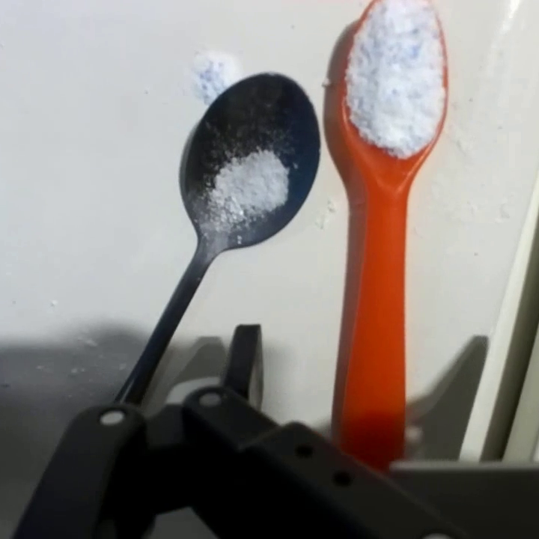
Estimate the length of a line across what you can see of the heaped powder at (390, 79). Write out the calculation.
Actual size ≈ 3.0 cm
Edge pixels: (345, 79), (445, 79)
Size in the image = 445 − 345 = 100 px
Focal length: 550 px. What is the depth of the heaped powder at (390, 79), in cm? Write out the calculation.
Depth = focal length × actual size ÷ size in the image = 550 × 3.0 ÷ 100 = 16.5 cm
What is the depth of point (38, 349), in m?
0.19
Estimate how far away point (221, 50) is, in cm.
17.1
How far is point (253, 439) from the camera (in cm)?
9.5
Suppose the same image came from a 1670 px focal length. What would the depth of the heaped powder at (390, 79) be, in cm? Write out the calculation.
Depth = focal length × actual size ÷ size in the image = 1670 × 3.0 ÷ 100 = 50.1 cm
